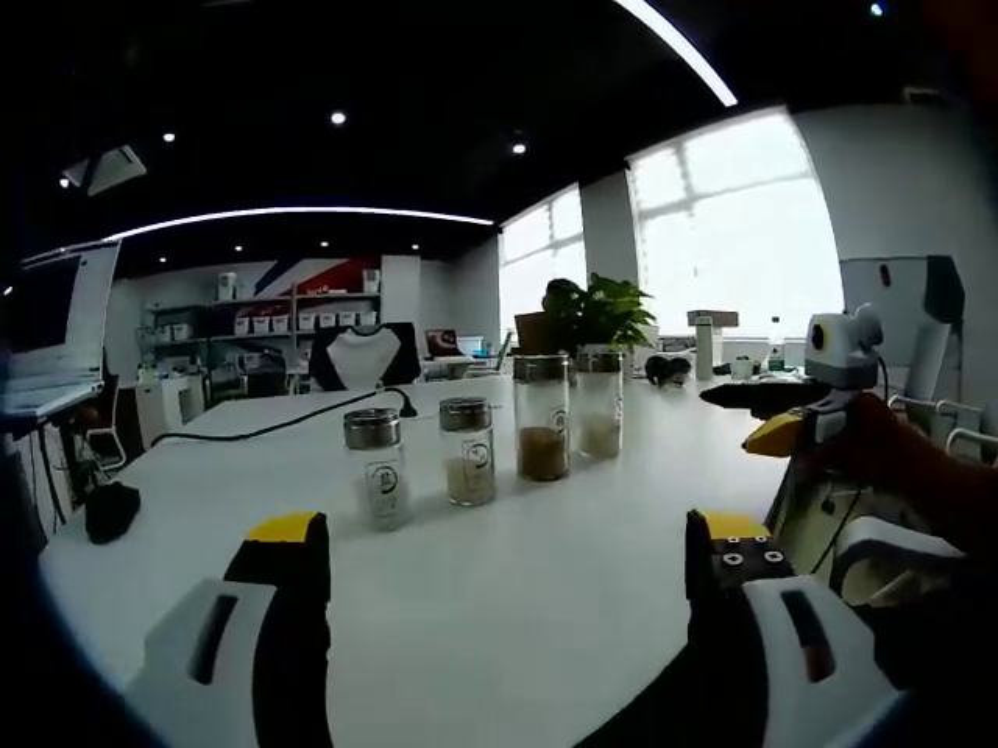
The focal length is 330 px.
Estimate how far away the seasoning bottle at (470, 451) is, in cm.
28.0
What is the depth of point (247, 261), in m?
3.694
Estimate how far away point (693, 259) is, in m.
2.163
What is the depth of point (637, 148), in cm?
229.4
